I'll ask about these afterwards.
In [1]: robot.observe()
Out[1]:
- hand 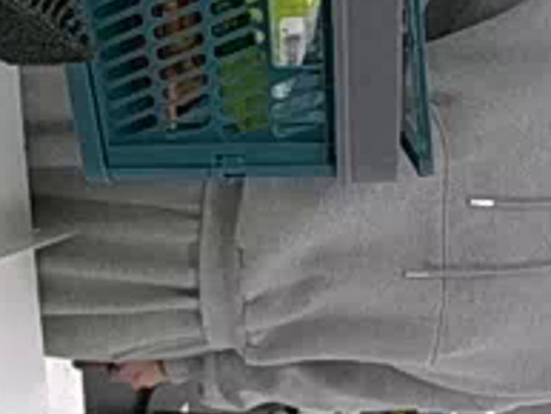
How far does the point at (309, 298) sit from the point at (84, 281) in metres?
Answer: 0.232
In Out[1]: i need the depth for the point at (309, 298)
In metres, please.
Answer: 0.611
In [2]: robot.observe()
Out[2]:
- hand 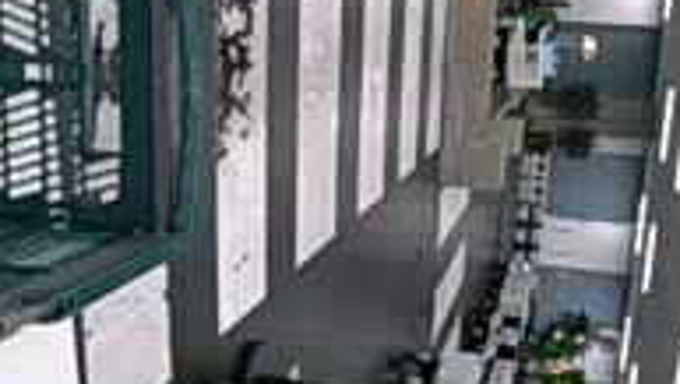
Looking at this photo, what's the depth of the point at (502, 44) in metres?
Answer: 8.818
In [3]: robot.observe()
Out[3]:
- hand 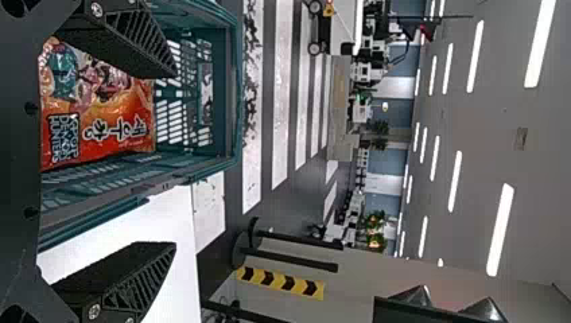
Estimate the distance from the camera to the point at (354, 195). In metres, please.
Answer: 12.577
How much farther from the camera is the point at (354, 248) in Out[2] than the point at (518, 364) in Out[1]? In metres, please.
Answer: 3.621
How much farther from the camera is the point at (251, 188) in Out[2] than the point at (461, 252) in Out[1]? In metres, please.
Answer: 2.221
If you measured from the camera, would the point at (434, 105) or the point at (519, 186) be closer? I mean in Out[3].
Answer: point at (519, 186)
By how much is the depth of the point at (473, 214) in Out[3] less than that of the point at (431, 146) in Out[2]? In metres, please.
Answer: 1.450
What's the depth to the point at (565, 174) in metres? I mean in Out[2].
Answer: 13.532
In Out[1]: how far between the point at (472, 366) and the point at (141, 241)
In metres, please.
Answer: 0.361
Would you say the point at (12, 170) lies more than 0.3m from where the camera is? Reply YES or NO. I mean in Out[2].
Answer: YES
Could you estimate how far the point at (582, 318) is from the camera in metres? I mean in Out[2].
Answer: 10.956
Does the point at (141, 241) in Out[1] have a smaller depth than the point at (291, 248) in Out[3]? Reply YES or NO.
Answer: YES
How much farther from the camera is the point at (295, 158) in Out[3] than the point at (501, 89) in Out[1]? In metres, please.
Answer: 3.530
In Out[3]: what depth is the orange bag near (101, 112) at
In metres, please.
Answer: 0.333
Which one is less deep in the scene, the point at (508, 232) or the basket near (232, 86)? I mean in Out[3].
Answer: basket near (232, 86)
